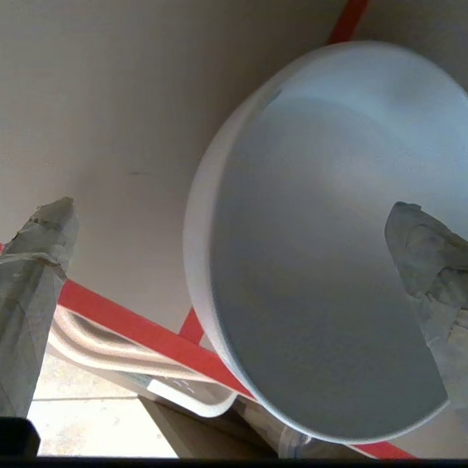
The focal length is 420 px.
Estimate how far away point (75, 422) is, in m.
0.627
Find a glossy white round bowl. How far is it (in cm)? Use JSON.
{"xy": [358, 135], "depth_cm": 15.1}
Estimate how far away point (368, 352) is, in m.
0.143
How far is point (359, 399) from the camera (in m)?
0.130
